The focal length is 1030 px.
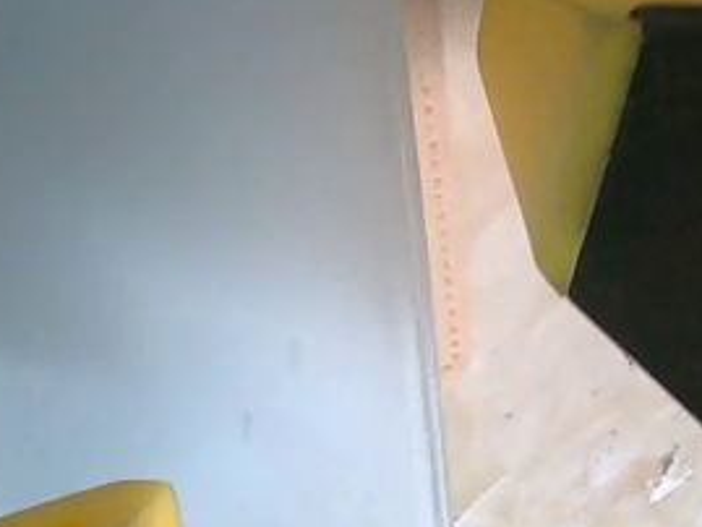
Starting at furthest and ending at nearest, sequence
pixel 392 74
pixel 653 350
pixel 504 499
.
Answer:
pixel 504 499 → pixel 392 74 → pixel 653 350

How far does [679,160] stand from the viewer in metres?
0.100

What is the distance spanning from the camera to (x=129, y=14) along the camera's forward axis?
0.115 meters

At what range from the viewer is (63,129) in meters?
0.116

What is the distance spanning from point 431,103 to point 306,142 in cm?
2.7

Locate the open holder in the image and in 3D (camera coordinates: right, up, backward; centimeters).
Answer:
(97, 183), at (-2.9, 0.9, -12.1)

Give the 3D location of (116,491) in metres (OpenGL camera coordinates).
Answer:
(-0.020, -0.019, -0.093)

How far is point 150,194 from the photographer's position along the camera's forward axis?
0.411ft

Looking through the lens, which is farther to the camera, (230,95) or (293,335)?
(293,335)

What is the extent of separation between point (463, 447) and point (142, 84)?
0.100 m

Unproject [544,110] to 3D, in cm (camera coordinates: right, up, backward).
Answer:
(2.2, 1.7, -11.5)

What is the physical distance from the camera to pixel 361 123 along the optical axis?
13.9cm

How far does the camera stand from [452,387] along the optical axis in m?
0.182

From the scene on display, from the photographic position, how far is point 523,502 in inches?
8.18

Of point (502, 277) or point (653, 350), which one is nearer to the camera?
point (653, 350)

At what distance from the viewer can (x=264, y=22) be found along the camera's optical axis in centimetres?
12.4

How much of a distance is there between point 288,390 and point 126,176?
4.4 centimetres

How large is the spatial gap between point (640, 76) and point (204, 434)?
0.078 m
